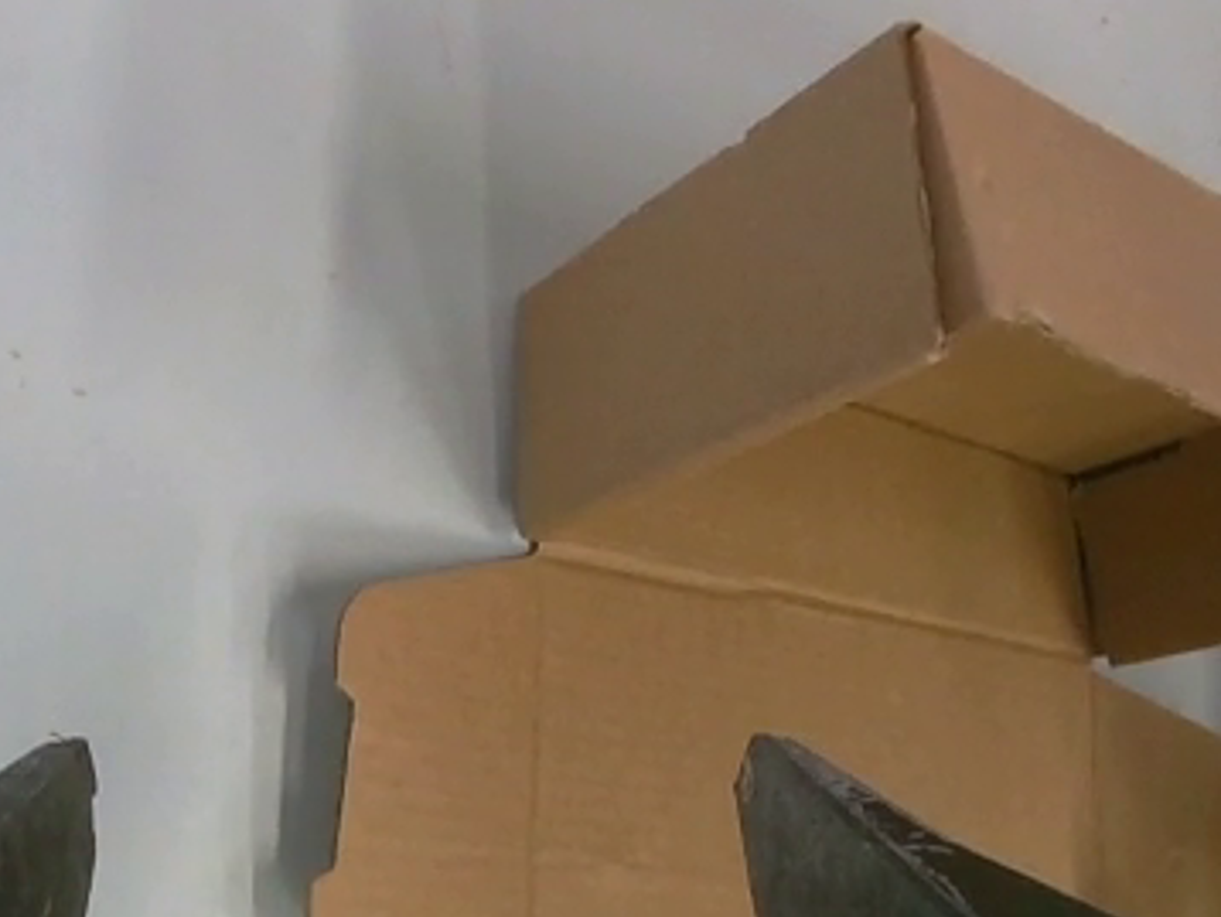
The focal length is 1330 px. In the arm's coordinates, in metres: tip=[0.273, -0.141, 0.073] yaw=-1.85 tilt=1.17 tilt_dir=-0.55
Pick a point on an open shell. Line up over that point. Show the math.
Open shell: pixel (929, 288)
Where the gripper would land: (244, 759)
Error right in the image ~ 0.039 m
Error up in the image ~ 0.046 m
Image right, in the arm's axes = (cos(yaw), sin(yaw)) = (cos(-1.85), sin(-1.85)) = (-0.276, -0.961)
Image up, in the arm's axes = (-sin(yaw), cos(yaw)) = (0.961, -0.276)
Move = error right * image right + error up * image up = 0.039 * (-0.276, -0.961) + 0.046 * (0.961, -0.276) = (0.033, -0.050) m
Goal = tip + move = (0.273, -0.141) + (0.033, -0.050) = (0.306, -0.191) m
Distance to move = sqrt(0.033**2 + (-0.050)**2) = 0.060 m
Lined up already (within 0.02 m)? 0.060 >= 0.02, so no
